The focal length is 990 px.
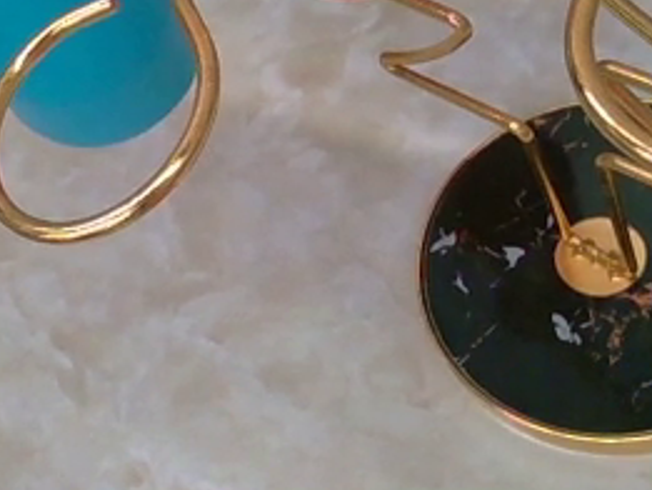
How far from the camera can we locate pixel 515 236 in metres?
0.448

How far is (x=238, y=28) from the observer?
58.3 cm

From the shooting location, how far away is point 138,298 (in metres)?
0.526

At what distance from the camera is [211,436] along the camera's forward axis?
18.79 inches

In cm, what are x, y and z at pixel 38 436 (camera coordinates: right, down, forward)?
(-15.2, 10.1, 50.9)

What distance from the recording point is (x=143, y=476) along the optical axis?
1.575 ft

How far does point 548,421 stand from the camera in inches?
16.19

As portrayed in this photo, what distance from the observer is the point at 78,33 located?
0.909 ft

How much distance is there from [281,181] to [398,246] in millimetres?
77

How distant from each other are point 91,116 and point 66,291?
25.6cm

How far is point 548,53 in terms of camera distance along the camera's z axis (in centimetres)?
50.5

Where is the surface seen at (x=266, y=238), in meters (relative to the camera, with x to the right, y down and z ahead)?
(-0.032, -0.004, 0.514)

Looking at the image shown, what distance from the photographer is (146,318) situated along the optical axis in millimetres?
518

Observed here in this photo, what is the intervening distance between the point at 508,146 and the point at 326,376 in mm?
136

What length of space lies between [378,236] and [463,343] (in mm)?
81

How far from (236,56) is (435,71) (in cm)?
12.3

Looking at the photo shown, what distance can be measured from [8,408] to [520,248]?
28.2 cm

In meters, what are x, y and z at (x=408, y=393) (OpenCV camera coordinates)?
(0.035, 0.066, 0.455)
